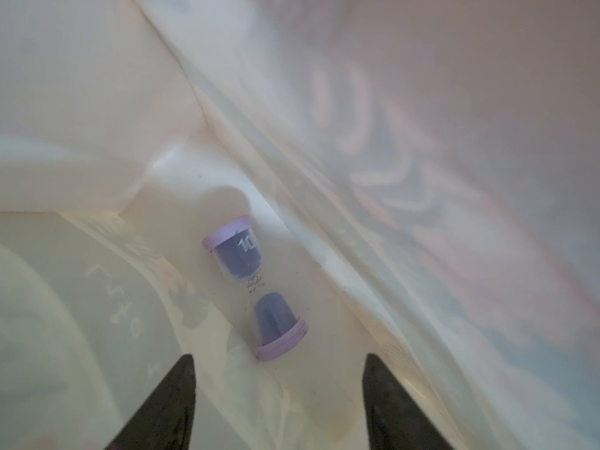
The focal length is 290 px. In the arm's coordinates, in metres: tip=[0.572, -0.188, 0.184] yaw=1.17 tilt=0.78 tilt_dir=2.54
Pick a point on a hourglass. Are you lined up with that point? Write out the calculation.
Hourglass: at (254, 287)
Going straight down, the gripper lands at: (246, 323)
Gap right in the image ≈ 0.006 m
Gap up in the image ≈ 0.026 m
Image right, in the arm's axes = (cos(yaw), sin(yaw)) = (cos(1.17), sin(1.17)) = (0.390, 0.921)
Image up, in the arm's axes = (-sin(yaw), cos(yaw)) = (-0.921, 0.390)
Move = gap right × image right + gap up × image up = 0.006 × (0.390, 0.921) + 0.026 × (-0.921, 0.390) = (-0.022, 0.016) m
Goal = tip + move = (0.572, -0.188) + (-0.022, 0.016) = (0.550, -0.172) m
Distance to move = √((-0.022)² + 0.016²) = 0.027 m
Lined up (within 0.02 m)? 0.027 ≥ 0.02, so no
